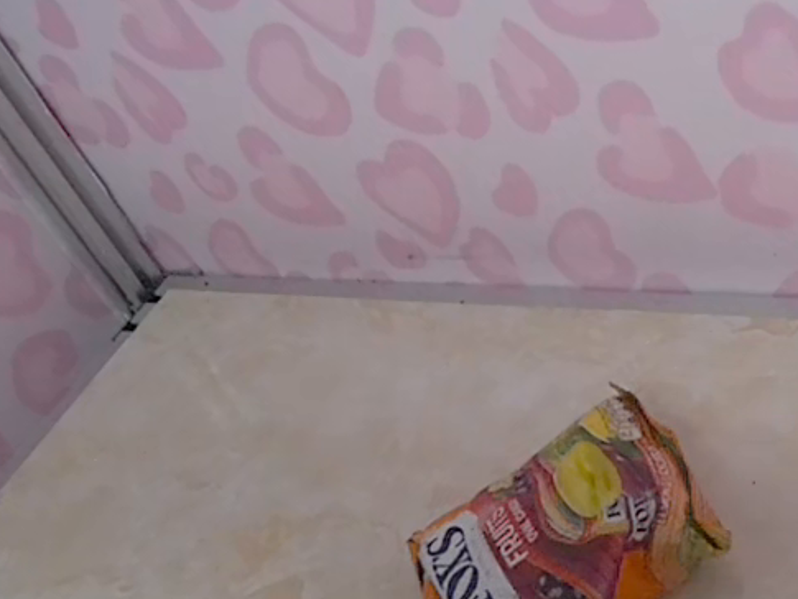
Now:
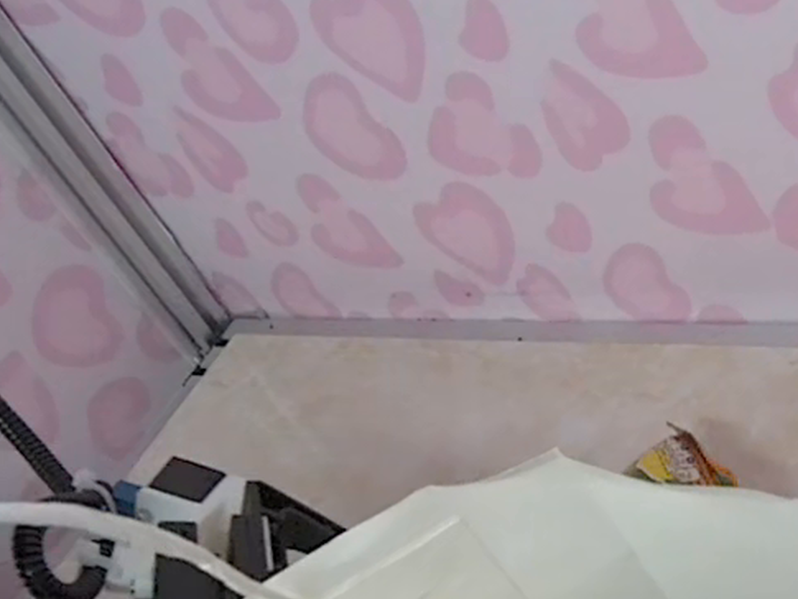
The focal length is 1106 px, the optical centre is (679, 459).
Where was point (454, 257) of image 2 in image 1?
[398, 217]
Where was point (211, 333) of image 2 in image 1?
[143, 289]
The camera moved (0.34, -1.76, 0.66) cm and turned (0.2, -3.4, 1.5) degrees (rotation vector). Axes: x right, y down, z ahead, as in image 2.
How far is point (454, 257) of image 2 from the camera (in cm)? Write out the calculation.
Same point in image 1: (398, 217)
Lens distortion: small, but non-square pixels can throw off triangulation
Estimated depth ≈ 74.2 cm
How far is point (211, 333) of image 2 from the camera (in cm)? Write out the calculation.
Same point in image 1: (143, 289)
Lens distortion: small, but non-square pixels can throw off triangulation
Estimated depth ≈ 88.9 cm
